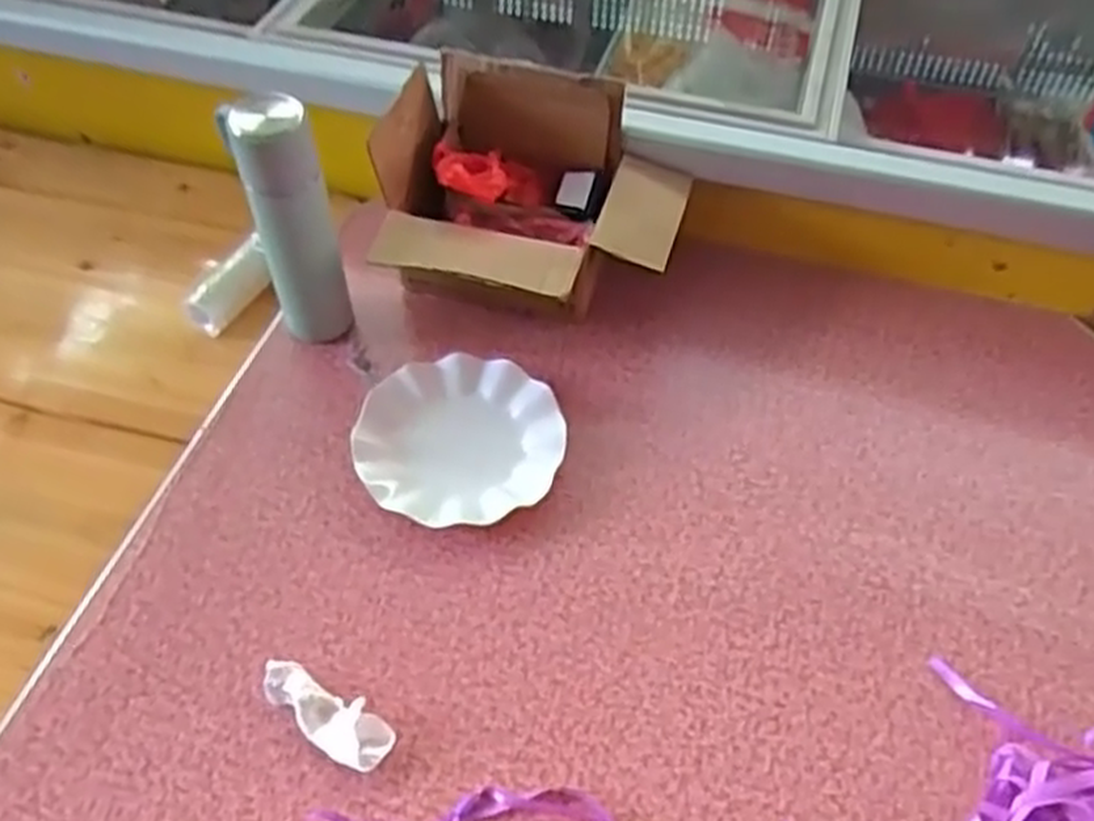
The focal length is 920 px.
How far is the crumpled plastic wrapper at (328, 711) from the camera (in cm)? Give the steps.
Edges: (267, 660), (383, 759)
Real size ≈ 11.2 cm
Size in pixels = √((383 − 267)² + (759 − 660)²) = 153 px
Depth = focal length × real size ÷ size in pixels = 920 × 11.2 ÷ 153 = 67.3 cm
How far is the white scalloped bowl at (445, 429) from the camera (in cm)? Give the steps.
Edges: (350, 440), (567, 440)
Real size ≈ 19.4 cm
Size in pixels = 567 − 350 = 217 px
Depth = focal length × real size ÷ size in pixels = 920 × 19.4 ÷ 217 = 82.2 cm
